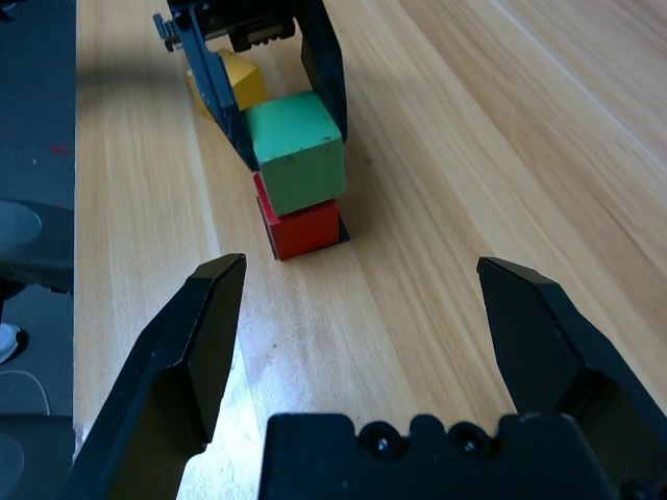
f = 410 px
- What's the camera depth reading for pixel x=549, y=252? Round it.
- The range from the camera to pixel x=549, y=252 is 9 inches.
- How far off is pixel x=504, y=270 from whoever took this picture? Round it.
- In this image, the depth of pixel x=504, y=270 is roughly 4 inches.
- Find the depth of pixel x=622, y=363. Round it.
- Pixel x=622, y=363 is at a depth of 3 inches.
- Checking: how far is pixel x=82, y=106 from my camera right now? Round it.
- The distance from the camera to pixel x=82, y=106 is 13 inches.
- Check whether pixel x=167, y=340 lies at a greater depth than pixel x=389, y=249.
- Nope
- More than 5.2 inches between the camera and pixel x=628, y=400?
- Nope
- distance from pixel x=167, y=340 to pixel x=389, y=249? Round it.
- Pixel x=167, y=340 and pixel x=389, y=249 sit about 7 inches from each other.
